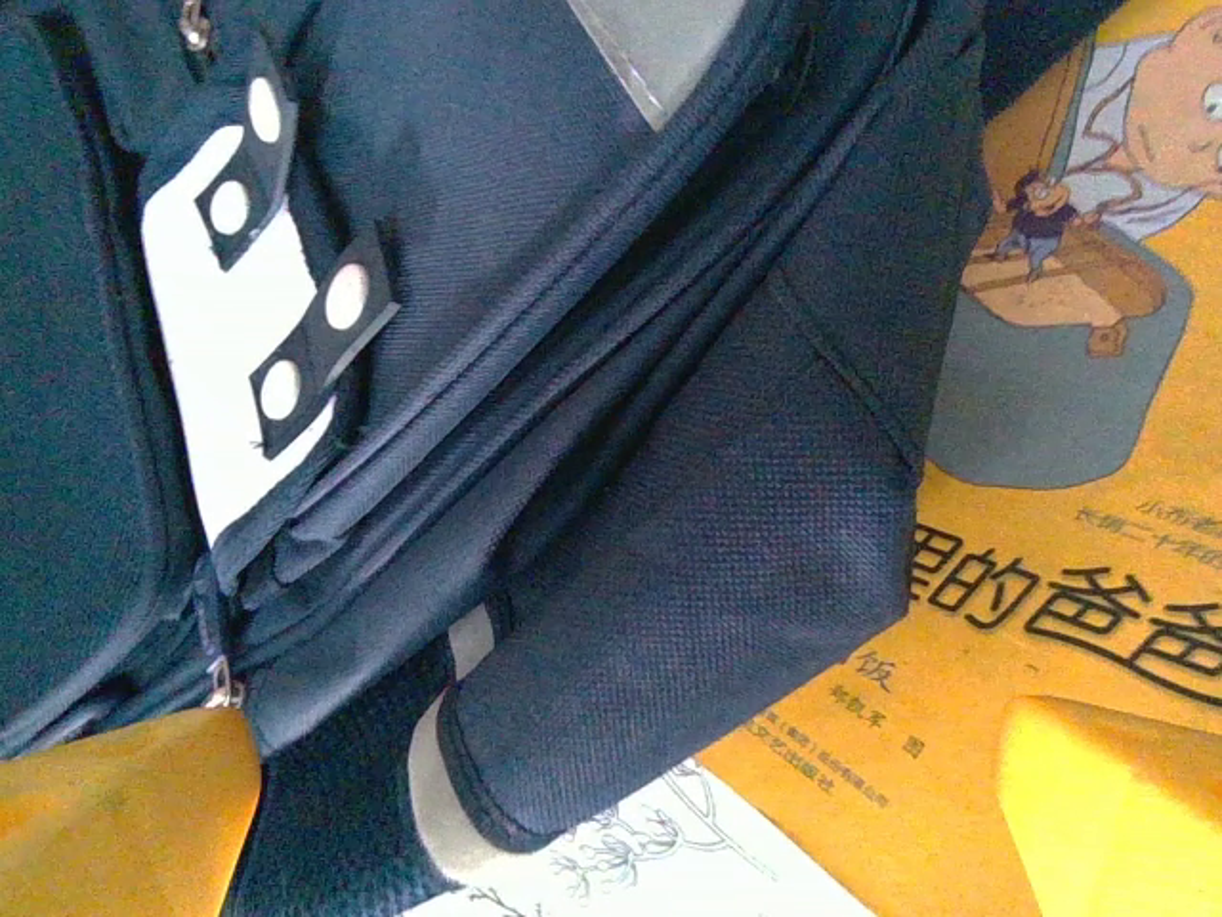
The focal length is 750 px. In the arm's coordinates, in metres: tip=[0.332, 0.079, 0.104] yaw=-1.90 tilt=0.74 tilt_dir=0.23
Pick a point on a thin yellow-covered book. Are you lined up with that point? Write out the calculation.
Thin yellow-covered book: at (1070, 383)
Going straight down, the gripper lands at: (697, 710)
Offset right in the picture ~ 0.061 m
Offset up in the picture ~ 0.057 m
Picture right, in the arm's axes = (cos(yaw), sin(yaw)) = (cos(-1.90), sin(-1.90)) = (-0.323, -0.946)
Picture up, in the arm's axes = (-sin(yaw), cos(yaw)) = (0.946, -0.323)
Move = offset right * picture right + offset up * picture up = 0.061 * (-0.323, -0.946) + 0.057 * (0.946, -0.323) = (0.034, -0.076) m
Goal = tip + move = (0.332, 0.079) + (0.034, -0.076) = (0.366, 0.003) m
Length of the move = sqrt(0.034**2 + (-0.076)**2) = 0.083 m
Lined up (within 0.02 m)? 0.083 >= 0.02, so no
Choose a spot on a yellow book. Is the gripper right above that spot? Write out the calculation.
Yellow book: at (1070, 593)
Going straight down, the gripper lands at: (697, 710)
Offset right in the picture ~ 0.056 m
Offset up in the picture ~ 0.017 m
Picture right, in the arm's axes = (cos(yaw), sin(yaw)) = (cos(-1.90), sin(-1.90)) = (-0.323, -0.946)
Picture up, in the arm's axes = (-sin(yaw), cos(yaw)) = (0.946, -0.323)
Move = offset right * picture right + offset up * picture up = 0.056 * (-0.323, -0.946) + 0.017 * (0.946, -0.323) = (-0.002, -0.058) m
Goal = tip + move = (0.332, 0.079) + (-0.002, -0.058) = (0.330, 0.021) m
Length of the move = sqrt((-0.002)**2 + (-0.058)**2) = 0.058 m
Lined up (within 0.02 m)? 0.058 >= 0.02, so no
